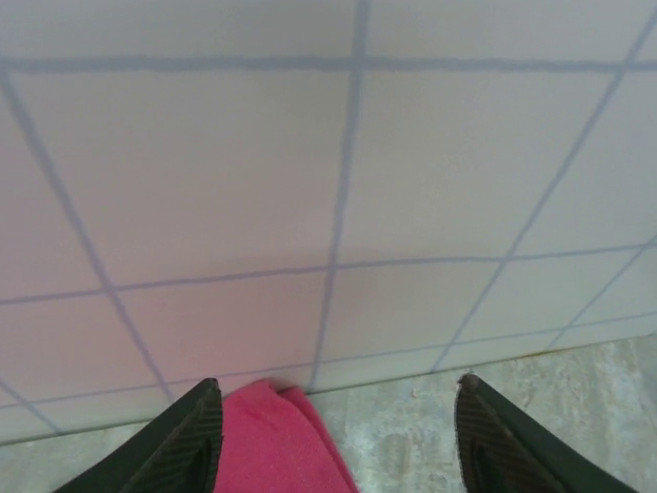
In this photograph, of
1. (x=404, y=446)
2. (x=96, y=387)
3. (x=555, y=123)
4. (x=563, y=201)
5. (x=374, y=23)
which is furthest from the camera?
(x=404, y=446)

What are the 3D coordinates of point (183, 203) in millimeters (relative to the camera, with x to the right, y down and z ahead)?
(-40, -12, 114)

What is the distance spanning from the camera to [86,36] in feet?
0.259

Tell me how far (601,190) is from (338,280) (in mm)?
98

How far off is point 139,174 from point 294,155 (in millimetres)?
39

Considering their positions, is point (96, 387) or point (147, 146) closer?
point (147, 146)

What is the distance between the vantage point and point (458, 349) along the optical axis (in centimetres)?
22.4

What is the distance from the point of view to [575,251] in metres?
0.170

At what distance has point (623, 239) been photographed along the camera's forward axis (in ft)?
0.557

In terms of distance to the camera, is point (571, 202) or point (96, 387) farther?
point (96, 387)

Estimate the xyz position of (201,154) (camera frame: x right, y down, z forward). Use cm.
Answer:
(-3.2, -2.3, 10.3)

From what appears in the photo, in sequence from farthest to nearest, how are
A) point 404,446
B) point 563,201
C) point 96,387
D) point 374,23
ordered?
point 404,446 → point 96,387 → point 563,201 → point 374,23

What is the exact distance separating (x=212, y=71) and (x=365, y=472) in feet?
0.644

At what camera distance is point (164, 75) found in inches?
3.43

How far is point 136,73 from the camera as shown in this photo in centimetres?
8.6

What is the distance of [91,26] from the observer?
7.8cm

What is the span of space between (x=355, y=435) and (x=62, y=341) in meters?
0.145

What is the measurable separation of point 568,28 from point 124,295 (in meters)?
0.148

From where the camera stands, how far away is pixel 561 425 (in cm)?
22.6

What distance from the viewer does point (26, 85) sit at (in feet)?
0.275

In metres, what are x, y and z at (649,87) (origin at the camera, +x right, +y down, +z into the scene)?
(0.088, -0.044, 0.112)

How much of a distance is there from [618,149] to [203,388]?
0.138 metres

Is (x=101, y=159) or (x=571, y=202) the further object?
(x=571, y=202)
